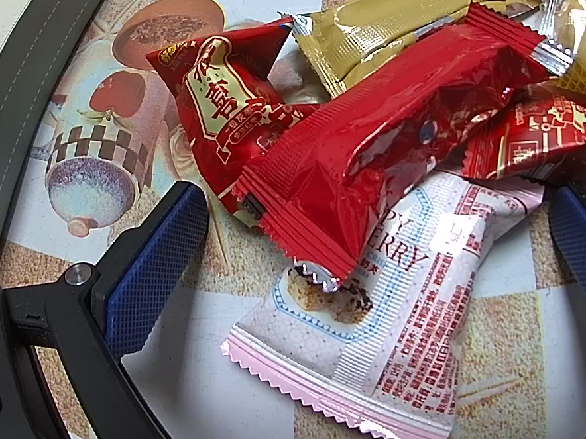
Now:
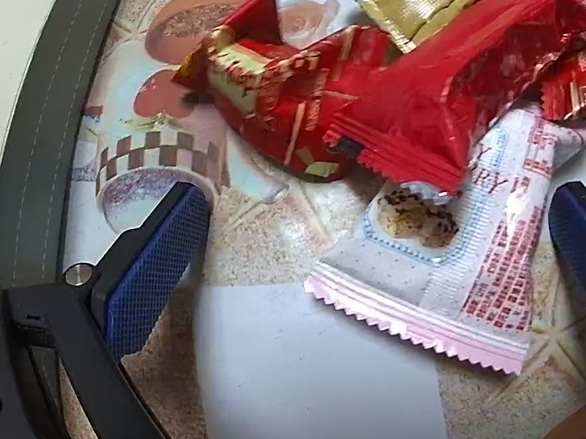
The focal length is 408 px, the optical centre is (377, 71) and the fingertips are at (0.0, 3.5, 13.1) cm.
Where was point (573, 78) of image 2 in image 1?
[506, 133]
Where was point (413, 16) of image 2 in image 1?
[351, 54]
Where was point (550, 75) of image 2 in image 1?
[481, 130]
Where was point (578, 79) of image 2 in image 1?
[510, 134]
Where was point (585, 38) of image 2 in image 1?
[530, 90]
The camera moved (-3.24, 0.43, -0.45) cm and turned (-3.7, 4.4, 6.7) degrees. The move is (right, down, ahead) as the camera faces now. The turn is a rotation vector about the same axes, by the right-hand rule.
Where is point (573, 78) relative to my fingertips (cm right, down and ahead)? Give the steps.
In image 1: (506, 133)
Lens distortion: too large to triangulate
Depth by eye ~ 11.2 cm
Right of the camera ~ 5.9 cm
Down from the camera ~ 0.2 cm
Offset = (right, down, depth) - fingertips = (5.9, 0.2, 11.2) - (0.0, 3.5, 13.1) = (5.9, -3.3, -1.9) cm
If I closed now, would that point be between the fingertips? no
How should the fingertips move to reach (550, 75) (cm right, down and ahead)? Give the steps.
In image 1: (481, 130)
Lens distortion: too large to triangulate
Depth by eye ~ 11.5 cm
Right of the camera ~ 5.2 cm
Down from the camera ~ 0.1 cm
Offset = (right, down, depth) - fingertips = (5.2, 0.1, 11.5) - (0.0, 3.5, 13.1) = (5.2, -3.4, -1.6) cm
If I closed now, would that point be between the fingertips? no
